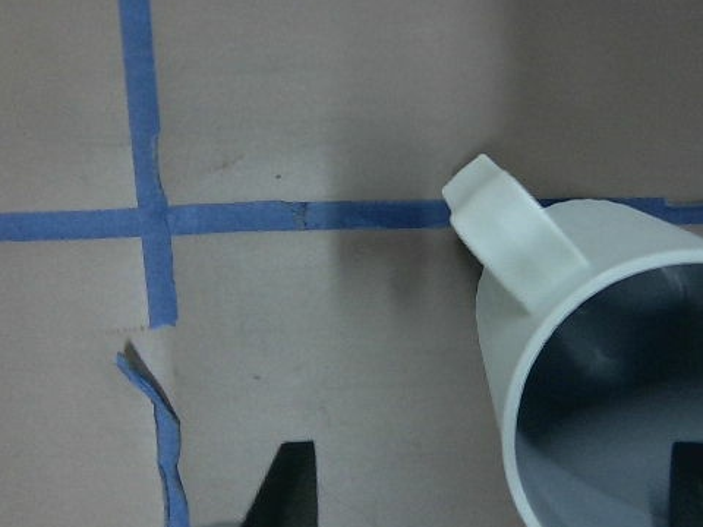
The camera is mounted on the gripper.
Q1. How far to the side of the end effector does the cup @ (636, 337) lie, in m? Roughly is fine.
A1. 0.06 m to the right

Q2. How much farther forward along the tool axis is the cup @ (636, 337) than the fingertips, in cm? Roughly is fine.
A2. 8 cm

